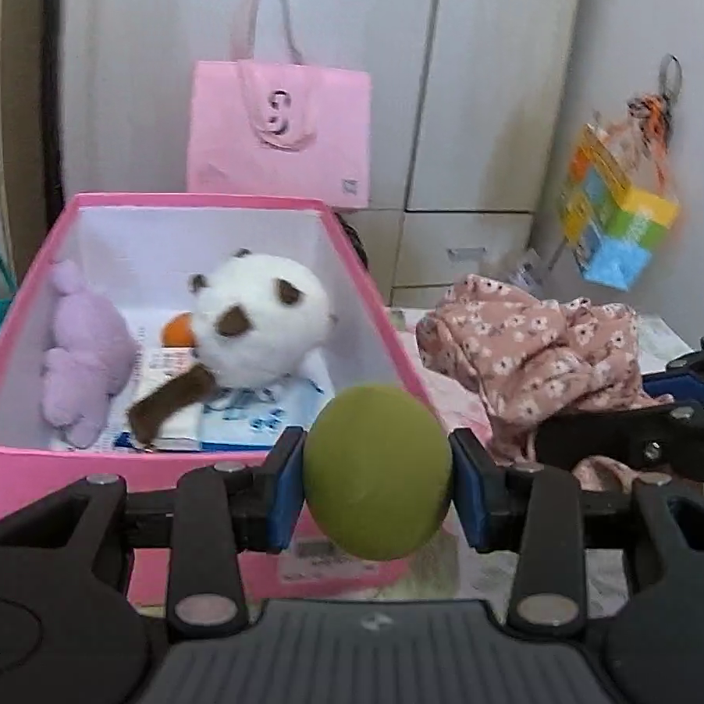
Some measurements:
### Check whether the width of the green ball is under 7 cm.
yep

### Q: distance between the green ball at (376, 452) and the white panda plush at (259, 314)? Tell me briefly.
19.9 cm

